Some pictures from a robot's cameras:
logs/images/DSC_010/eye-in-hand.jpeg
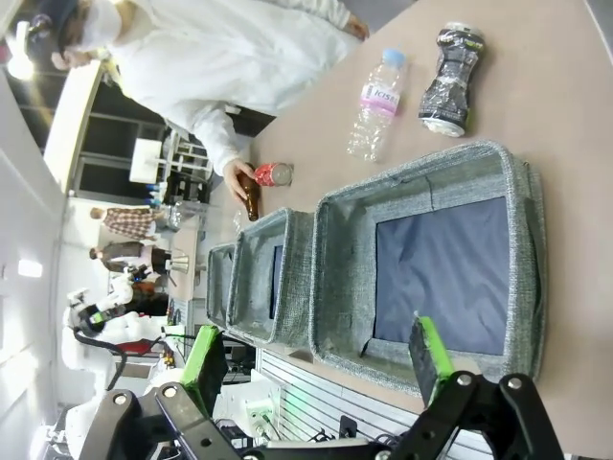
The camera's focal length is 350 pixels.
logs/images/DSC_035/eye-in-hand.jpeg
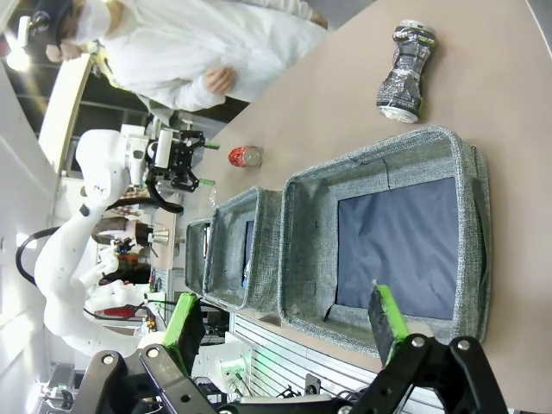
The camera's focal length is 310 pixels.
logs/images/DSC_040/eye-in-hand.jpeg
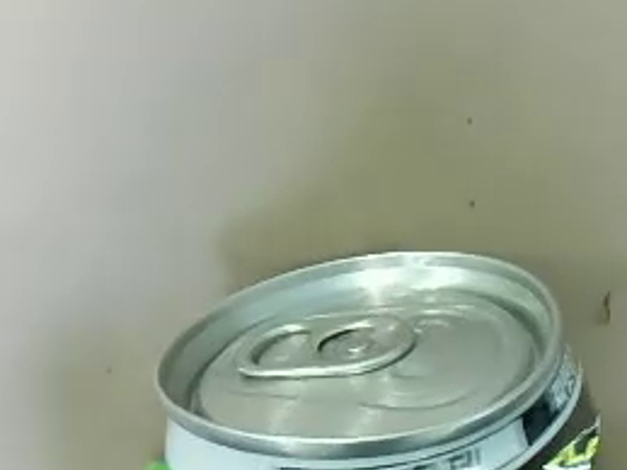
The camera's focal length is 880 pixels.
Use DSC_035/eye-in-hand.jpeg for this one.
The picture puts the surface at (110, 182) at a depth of 2.1 feet.
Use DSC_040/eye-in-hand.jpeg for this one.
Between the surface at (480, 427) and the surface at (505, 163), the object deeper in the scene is the surface at (505, 163).
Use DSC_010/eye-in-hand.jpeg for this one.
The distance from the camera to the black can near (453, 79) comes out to 1.1 feet.
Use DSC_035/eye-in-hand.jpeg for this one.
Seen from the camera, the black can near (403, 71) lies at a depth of 1.1 feet.
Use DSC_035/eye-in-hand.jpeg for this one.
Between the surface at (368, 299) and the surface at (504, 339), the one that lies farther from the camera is the surface at (368, 299).
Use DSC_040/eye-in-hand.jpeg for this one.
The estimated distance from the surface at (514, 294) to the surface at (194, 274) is 0.2 feet.
